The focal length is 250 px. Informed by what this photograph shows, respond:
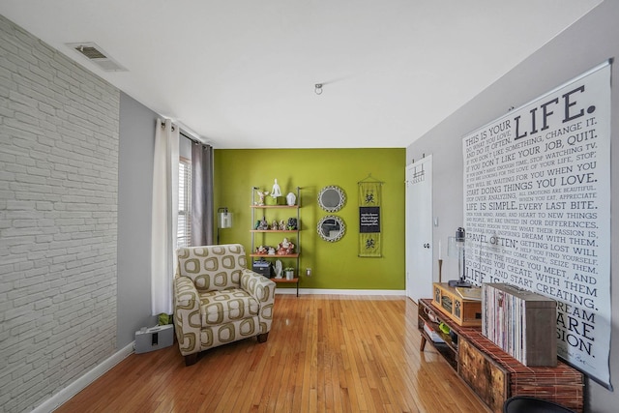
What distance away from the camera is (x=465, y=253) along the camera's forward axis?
2.34 metres

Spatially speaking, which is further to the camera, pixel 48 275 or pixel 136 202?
pixel 136 202

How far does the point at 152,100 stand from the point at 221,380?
265cm

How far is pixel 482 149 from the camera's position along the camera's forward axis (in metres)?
2.14

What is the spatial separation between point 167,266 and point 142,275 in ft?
0.84

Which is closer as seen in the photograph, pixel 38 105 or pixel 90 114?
pixel 38 105

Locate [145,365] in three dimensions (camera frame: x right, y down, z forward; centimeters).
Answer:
(-147, 142, 220)

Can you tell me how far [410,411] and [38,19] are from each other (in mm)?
3385

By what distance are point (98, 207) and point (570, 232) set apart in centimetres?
331

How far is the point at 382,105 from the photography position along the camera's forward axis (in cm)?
256

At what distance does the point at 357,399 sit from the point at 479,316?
42.8 inches

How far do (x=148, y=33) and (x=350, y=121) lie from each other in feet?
6.87

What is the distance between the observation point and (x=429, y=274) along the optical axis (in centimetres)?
325

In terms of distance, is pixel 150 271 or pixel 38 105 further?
pixel 150 271

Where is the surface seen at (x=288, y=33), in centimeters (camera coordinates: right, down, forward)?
(-13, -107, 152)

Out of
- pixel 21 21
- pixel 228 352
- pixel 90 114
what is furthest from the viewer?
pixel 228 352

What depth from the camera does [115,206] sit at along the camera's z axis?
87.5 inches

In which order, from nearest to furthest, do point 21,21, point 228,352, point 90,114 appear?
point 21,21, point 90,114, point 228,352

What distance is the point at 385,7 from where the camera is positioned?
4.34 feet

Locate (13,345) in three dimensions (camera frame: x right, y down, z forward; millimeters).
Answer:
(-1768, 831, 1470)

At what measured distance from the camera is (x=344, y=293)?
414cm

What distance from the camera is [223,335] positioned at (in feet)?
7.59

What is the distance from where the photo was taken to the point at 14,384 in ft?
4.86
